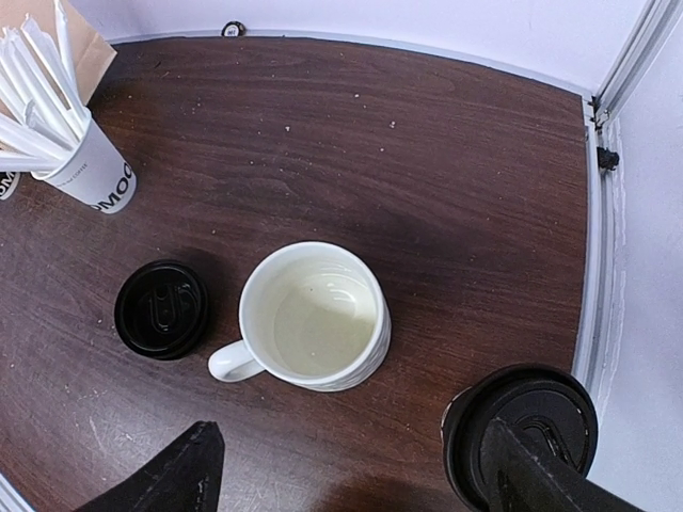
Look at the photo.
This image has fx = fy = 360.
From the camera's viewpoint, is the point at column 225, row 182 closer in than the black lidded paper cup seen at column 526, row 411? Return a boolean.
False
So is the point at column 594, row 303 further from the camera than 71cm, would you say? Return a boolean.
False
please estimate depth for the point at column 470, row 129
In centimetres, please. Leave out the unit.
35
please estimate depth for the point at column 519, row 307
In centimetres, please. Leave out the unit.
29
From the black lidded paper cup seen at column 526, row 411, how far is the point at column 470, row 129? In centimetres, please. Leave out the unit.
29
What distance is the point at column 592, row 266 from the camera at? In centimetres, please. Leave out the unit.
30
